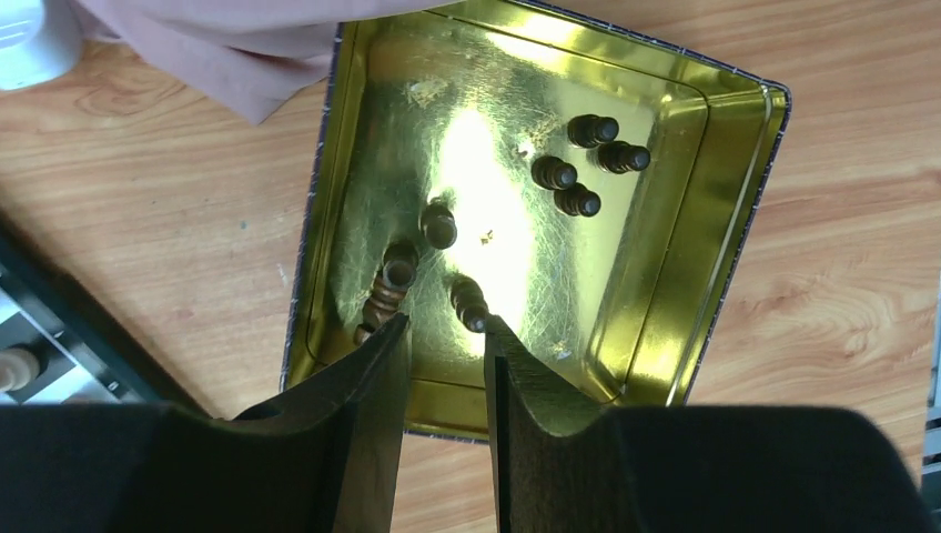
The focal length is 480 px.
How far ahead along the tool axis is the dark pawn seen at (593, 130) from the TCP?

3.6 inches.

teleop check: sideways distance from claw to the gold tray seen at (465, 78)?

0.2 inches to the right.

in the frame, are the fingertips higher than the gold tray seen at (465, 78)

No.

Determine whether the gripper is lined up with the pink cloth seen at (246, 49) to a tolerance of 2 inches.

No.

